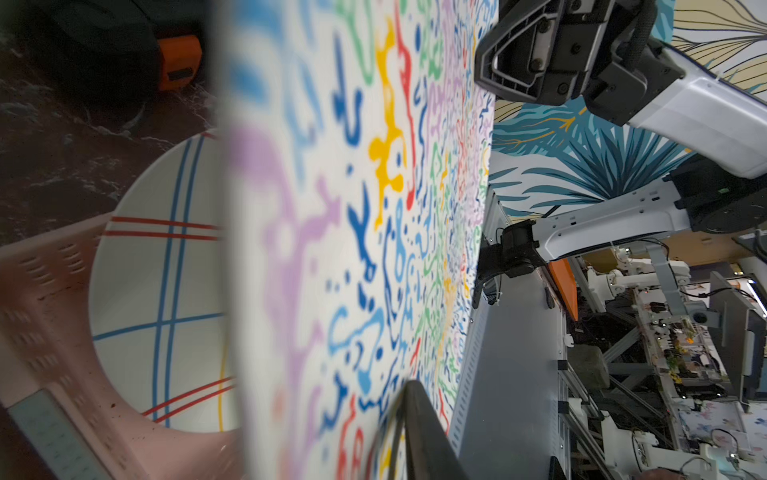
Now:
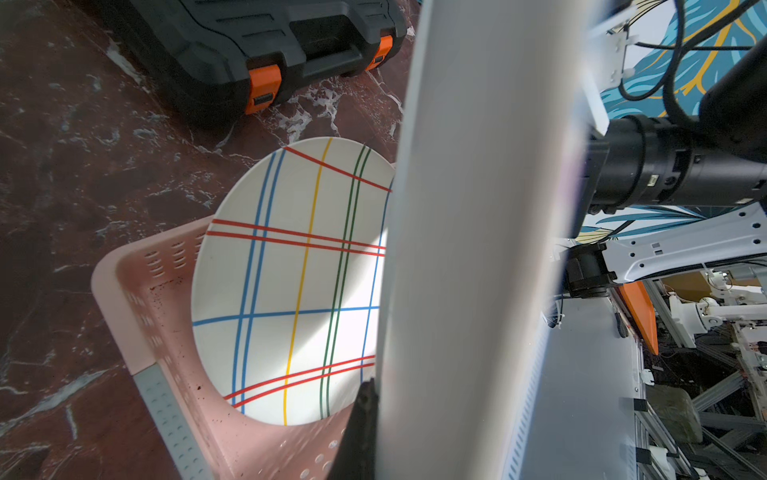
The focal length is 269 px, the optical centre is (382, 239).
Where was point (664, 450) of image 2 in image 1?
[579, 400]
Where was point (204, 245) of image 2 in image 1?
[101, 247]
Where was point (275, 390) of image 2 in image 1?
[206, 397]
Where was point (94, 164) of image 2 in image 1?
out of view
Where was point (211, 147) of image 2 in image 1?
[115, 128]
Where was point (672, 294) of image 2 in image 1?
[590, 268]
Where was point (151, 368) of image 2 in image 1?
[35, 396]
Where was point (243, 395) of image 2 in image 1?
[168, 408]
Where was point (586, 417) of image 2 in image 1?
[519, 381]
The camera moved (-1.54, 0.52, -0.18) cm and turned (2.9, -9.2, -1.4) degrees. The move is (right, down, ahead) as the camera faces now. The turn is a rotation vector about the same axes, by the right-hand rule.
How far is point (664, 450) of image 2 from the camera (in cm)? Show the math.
Same point in image 1: (579, 400)
Lens distortion: small, but non-square pixels can throw off triangulation
Depth ≈ 67.8 cm
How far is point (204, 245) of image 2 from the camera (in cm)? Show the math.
Same point in image 1: (101, 247)
Lens distortion: small
Without the rotation = (101, 247) rotated by (-2.9, 9.2, 1.4) degrees = (178, 253)
Disparity in x = 178 − 204 = -26 px
Pixels from centre = 178 − 382 = -204 px
Depth = (focal length × move right − pixels from centre × move ahead) / disparity = (269 × (-1.54) − (-204) × (-0.18)) / (-26) = (-414.26 − 36.72) / (-26) = -450.98 / (-26) = 17.3 cm
